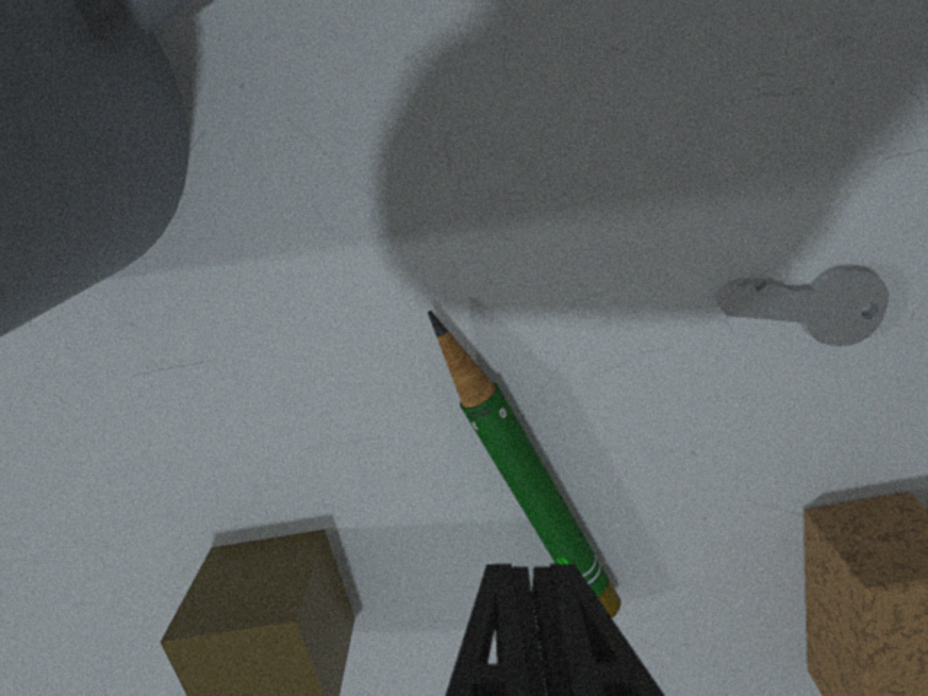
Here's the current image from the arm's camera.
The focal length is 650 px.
Need to know: does aligning with point (741,508) require a leftward move of the jaws? no
Tell me whether the jaws would still fall short of the marker at (522,467) once pushed 3.2 centimetres along their axis. yes
How far left or right should I steer the arm to line up with the box at (867,596)? Answer in cm. Leave out the unit. Use signs: + is right. 8.8
What translation of the gripper, in its own frame, lands the fingertips on the key at (815,305)? Answer in cm. Leave out the unit. Use signs: + is right and down and forward. 7.7, -1.0, 8.0
How much lateral travel brings the tool tip in line with the block at (264,621)? Answer in cm. Leave out the unit. Count right as positive. -5.7
How far should the fingers shift up or down, in the wrist frame, to be in line with the block at (264,621)? Answer in cm. Leave out the unit. Count down as positive. 6.0
